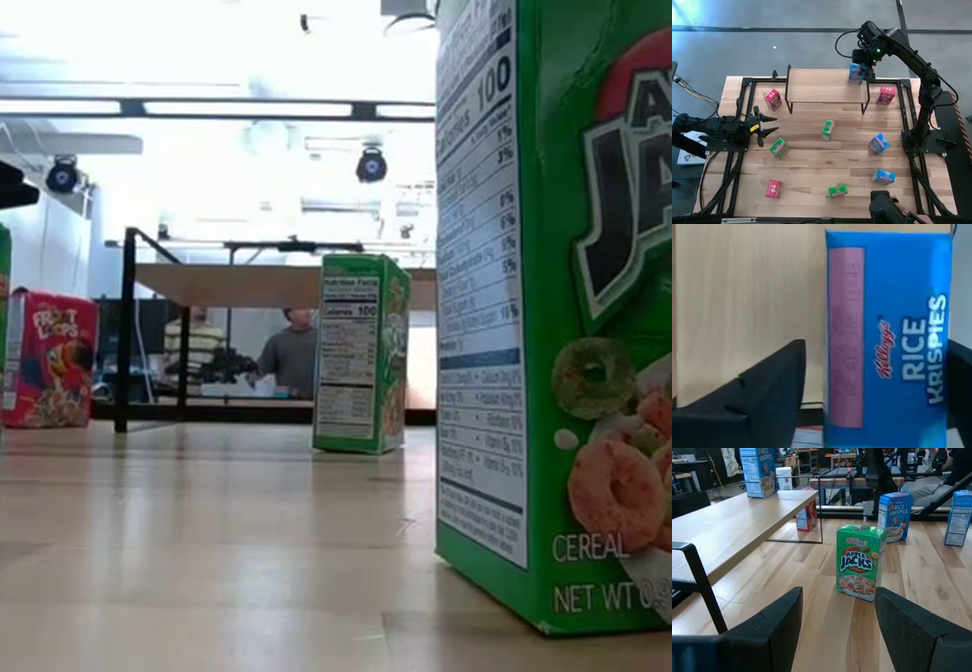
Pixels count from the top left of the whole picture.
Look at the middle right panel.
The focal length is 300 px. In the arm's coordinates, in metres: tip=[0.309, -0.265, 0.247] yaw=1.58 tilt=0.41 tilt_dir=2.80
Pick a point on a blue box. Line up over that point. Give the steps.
Blue box: pixel (888, 340)
Spot straight below the gripper: (874, 350)
Offset right in the image ≈ -0.002 m
Offset up in the image ≈ 0.006 m
Image right, in the arm's axes = (cos(yaw), sin(yaw)) = (cos(1.58), sin(1.58)) = (-0.009, 1.000)
Image up, in the arm's axes = (-sin(yaw), cos(yaw)) = (-1.000, -0.009)
Move = offset right × image right + offset up × image up = -0.002 × (-0.009, 1.000) + 0.006 × (-1.000, -0.009) = (-0.006, -0.002) m
Target = tip + move = (0.309, -0.265) + (-0.006, -0.002) = (0.303, -0.267) m
Length of the move = √((-0.006)² + (-0.002)²) = 0.006 m
Already lined up (within 0.02 m)? 0.006 < 0.02, so yes
